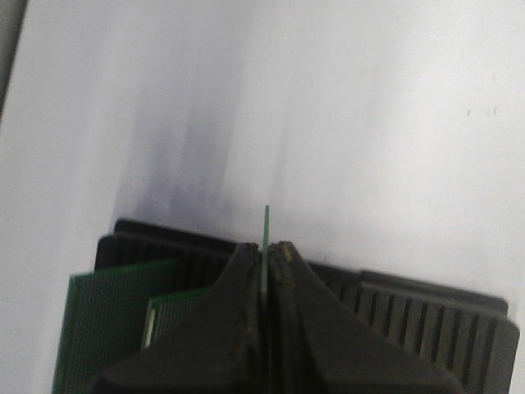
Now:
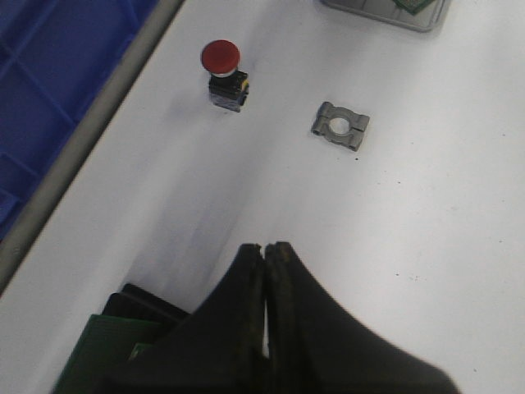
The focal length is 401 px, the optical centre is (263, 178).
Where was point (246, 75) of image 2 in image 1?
out of view
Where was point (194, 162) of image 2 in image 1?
[157, 35]
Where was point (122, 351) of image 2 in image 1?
[135, 308]
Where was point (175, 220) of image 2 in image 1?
[156, 121]
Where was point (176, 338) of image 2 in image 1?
on the gripper
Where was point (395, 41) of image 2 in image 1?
out of view
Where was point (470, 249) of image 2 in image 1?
out of view
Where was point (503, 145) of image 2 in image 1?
out of view
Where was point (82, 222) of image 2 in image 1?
[31, 156]
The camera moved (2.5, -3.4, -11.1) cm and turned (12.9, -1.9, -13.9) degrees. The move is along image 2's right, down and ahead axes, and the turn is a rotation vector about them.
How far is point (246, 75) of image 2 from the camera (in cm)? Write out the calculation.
Same point in image 1: out of view, so can't triangulate
Depth ≈ 42.6 cm
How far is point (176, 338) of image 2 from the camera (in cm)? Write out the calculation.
Same point in image 1: it moves with the camera, so can't triangulate
Depth ≈ 7.0 cm
